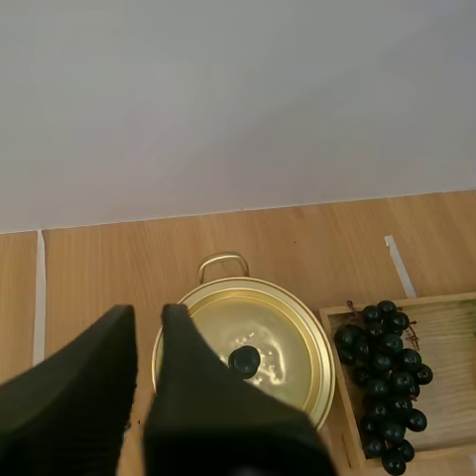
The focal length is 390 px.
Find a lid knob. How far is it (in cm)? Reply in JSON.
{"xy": [245, 357], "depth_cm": 33.9}
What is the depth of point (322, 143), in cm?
41.2
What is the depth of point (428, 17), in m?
0.289
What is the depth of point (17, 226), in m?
0.482
